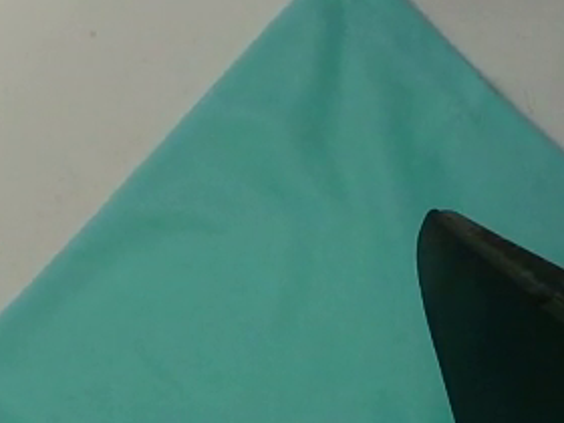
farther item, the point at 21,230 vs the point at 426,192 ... point at 21,230
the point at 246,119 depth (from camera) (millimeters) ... 346
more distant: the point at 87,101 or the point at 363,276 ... point at 87,101
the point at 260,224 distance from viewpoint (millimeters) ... 341
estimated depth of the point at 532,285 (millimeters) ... 105
